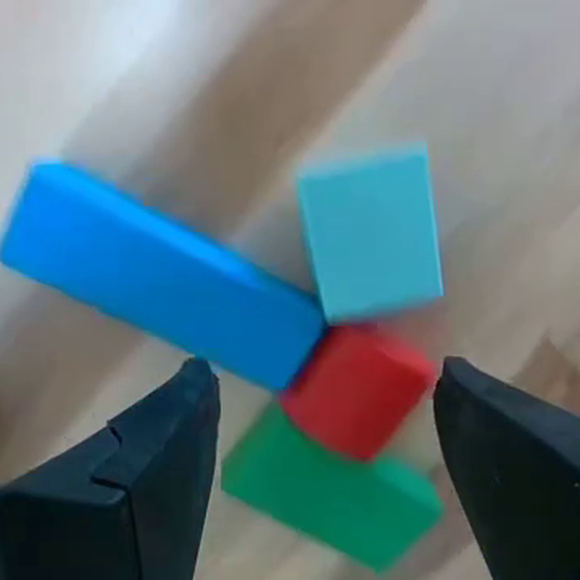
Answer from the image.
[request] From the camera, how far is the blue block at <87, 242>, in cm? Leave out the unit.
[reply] 11.7
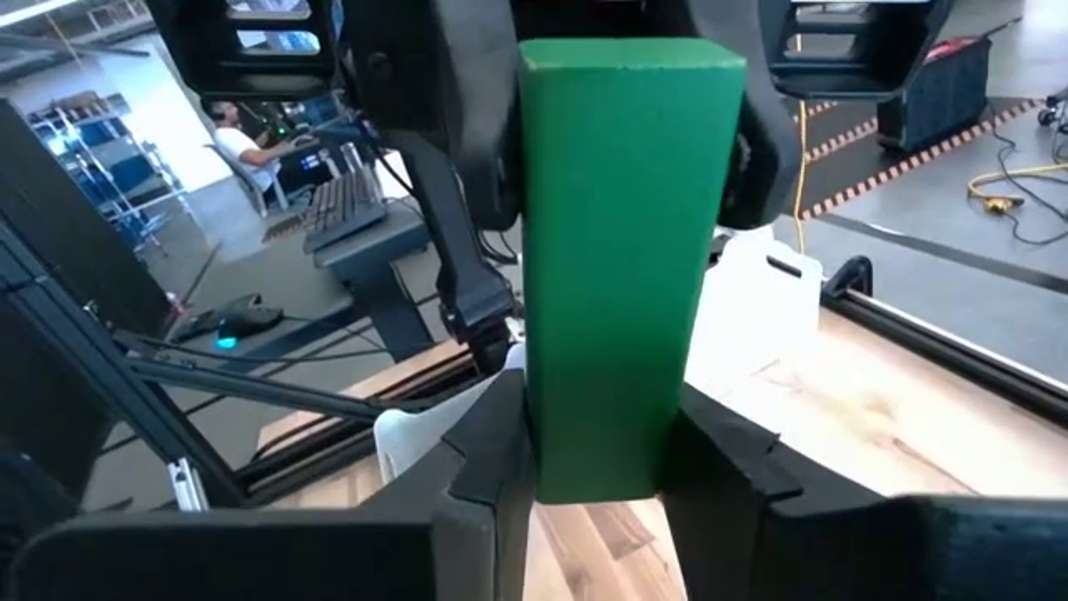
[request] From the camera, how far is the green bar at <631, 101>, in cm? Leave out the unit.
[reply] 6.4
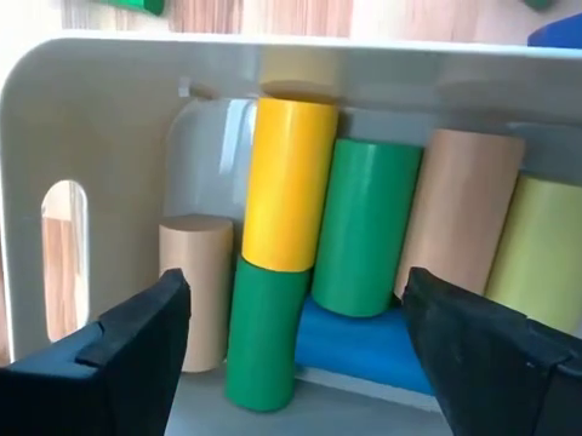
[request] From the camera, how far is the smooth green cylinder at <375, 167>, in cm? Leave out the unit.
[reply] 12.9
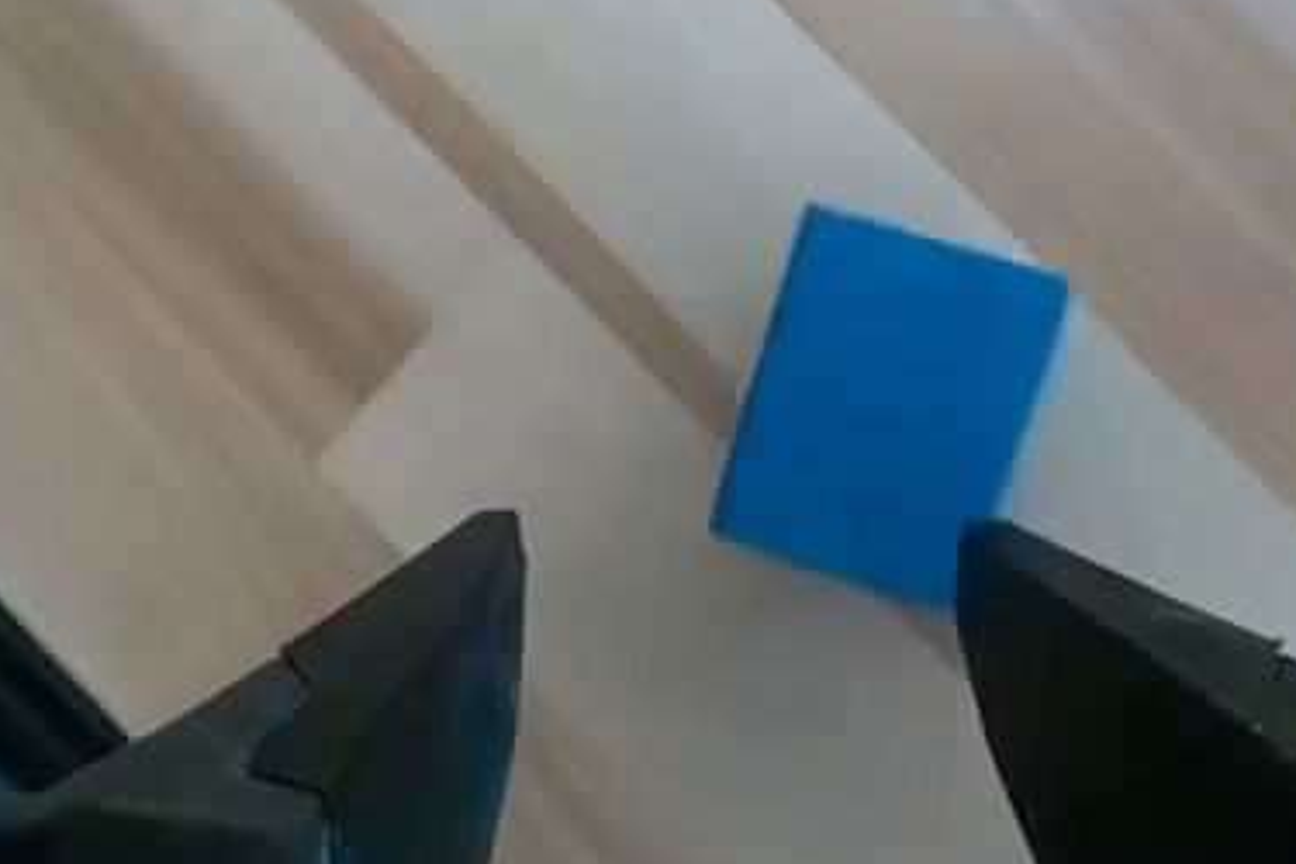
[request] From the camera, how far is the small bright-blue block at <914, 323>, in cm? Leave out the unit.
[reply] 12.2
